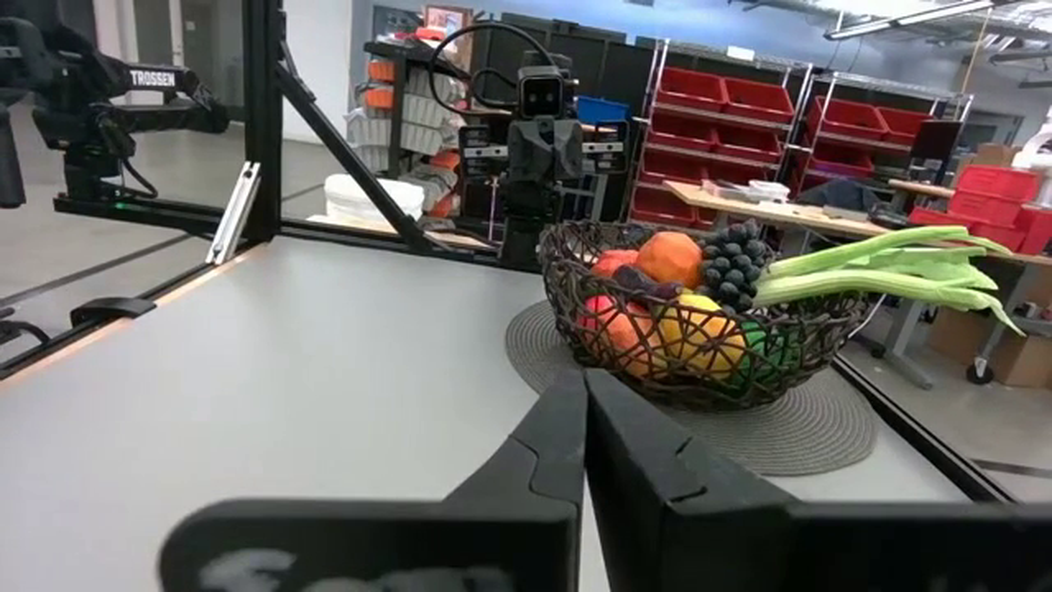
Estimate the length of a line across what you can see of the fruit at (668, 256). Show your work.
Actual size: about 6.3 cm
Edges: (639, 250), (700, 264)
Apparent size = sqrt((700 - 639)^2 + (264 - 250)^2) = 63 px
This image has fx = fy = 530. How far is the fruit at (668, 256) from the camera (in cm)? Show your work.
Distance = focal length * actual size / apparent size = 530 * 6.3 / 63 = 53.0 cm
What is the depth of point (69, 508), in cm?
27.8
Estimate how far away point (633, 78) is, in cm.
418.1
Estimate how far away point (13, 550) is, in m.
0.25
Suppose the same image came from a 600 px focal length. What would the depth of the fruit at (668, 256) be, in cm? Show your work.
Distance = focal length * actual size / apparent size = 600 * 6.3 / 63 = 60.0 cm
